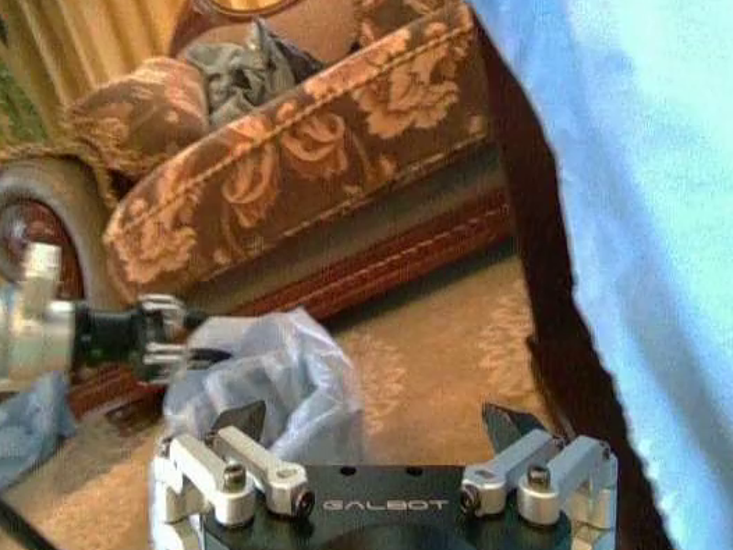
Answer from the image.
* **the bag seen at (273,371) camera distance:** 0.57 m
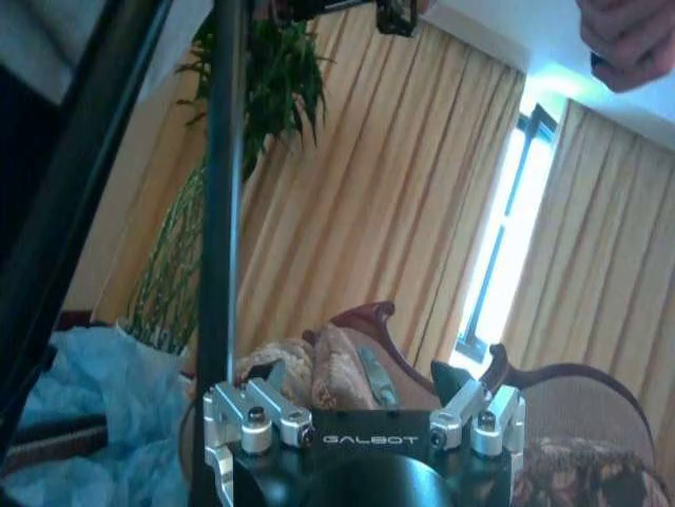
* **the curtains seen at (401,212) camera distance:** 2.28 m
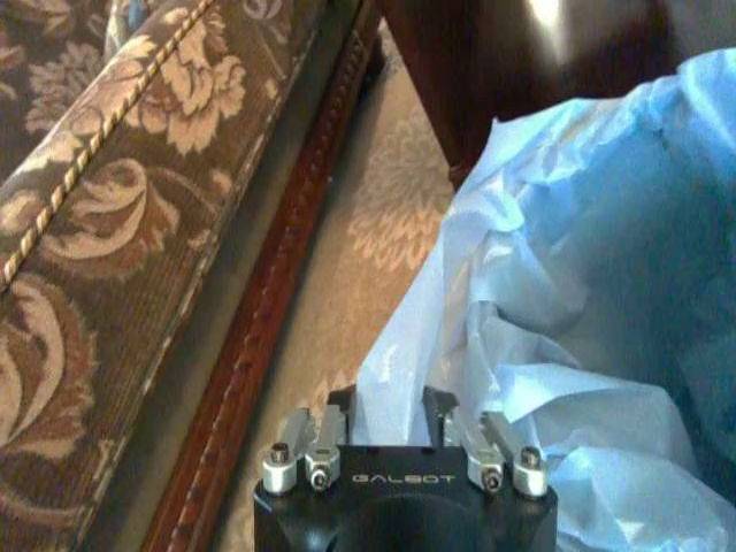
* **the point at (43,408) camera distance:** 0.38 m
